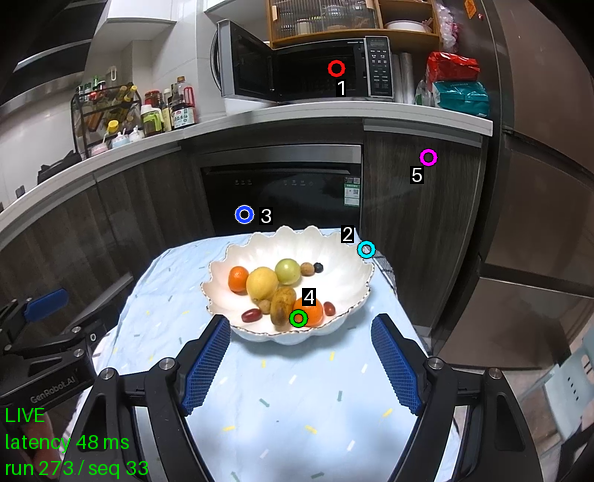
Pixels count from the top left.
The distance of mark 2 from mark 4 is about 10 inches.
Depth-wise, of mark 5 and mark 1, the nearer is mark 5.
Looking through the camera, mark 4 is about 13 inches away.
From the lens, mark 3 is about 31 inches away.
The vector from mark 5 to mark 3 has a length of 24 inches.
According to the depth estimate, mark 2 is 20 inches from the camera.
